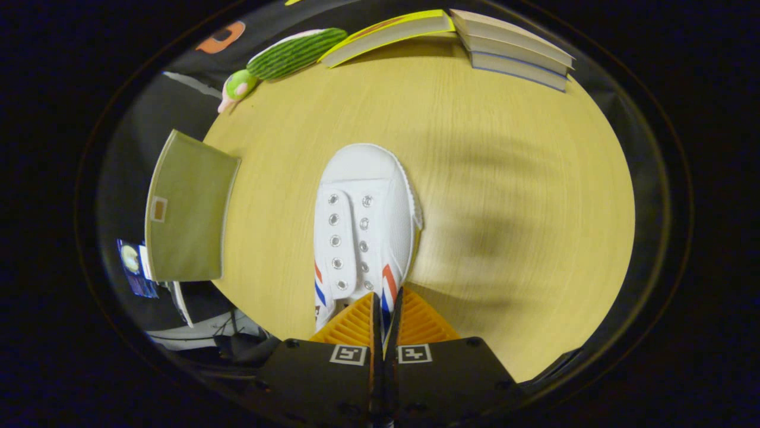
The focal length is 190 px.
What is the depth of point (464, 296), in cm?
15.3
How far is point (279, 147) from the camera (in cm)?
25.9
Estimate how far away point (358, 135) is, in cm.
21.9
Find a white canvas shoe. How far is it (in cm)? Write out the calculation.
Position in the image: (368, 213)
Opposite edges: (314, 234), (415, 245)
Span in the image = sqrt((415 - 314)**2 + (245 - 234)**2) = 102 px
Actual span ~ 8.1 cm
Distance = focal length * actual span / span in the image = 190 * 8.1 / 102 = 15.1 cm
